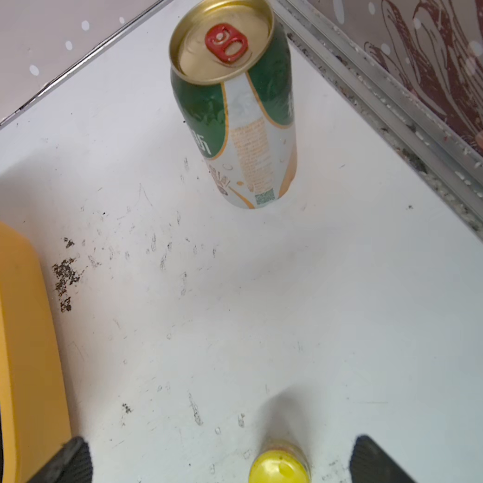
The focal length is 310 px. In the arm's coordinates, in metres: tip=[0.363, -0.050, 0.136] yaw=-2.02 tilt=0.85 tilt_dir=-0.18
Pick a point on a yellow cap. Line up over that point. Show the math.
Yellow cap: pixel (280, 476)
Where the gripper would land: (275, 421)
Gap right in the picture ≈ 0.005 m
Gap up in the picture ≈ -0.022 m
Picture right, in the arm's axes = (cos(yaw), sin(yaw)) = (cos(-2.02), sin(-2.02)) = (-0.434, -0.901)
Picture up, in the arm's axes = (-sin(yaw), cos(yaw)) = (0.901, -0.434)
Move = gap right × picture right + gap up × picture up = 0.005 × (-0.434, -0.901) + (-0.022) × (0.901, -0.434) = (-0.022, 0.005) m
Goal = tip + move = (0.363, -0.050) + (-0.022, 0.005) = (0.341, -0.045) m
Length of the move = √((-0.022)² + 0.005²) = 0.023 m
Lined up to begin with (within 0.02 m)? 0.023 ≥ 0.02, so no
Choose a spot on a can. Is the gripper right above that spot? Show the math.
Can: pixel (230, 54)
Where the gripper would land: (275, 421)
Gap right in the picture ≈ 0.001 m
Gap up in the picture ≈ 0.160 m
Picture right, in the arm's axes = (cos(yaw), sin(yaw)) = (cos(-2.02), sin(-2.02)) = (-0.434, -0.901)
Picture up, in the arm's axes = (-sin(yaw), cos(yaw)) = (0.901, -0.434)
Move = gap right × picture right + gap up × picture up = 0.001 × (-0.434, -0.901) + 0.160 × (0.901, -0.434) = (0.144, -0.070) m
Goal = tip + move = (0.363, -0.050) + (0.144, -0.070) = (0.507, -0.120) m
Length of the move = √(0.144² + (-0.070)²) = 0.160 m
Lined up (within 0.02 m)? 0.160 ≥ 0.02, so no
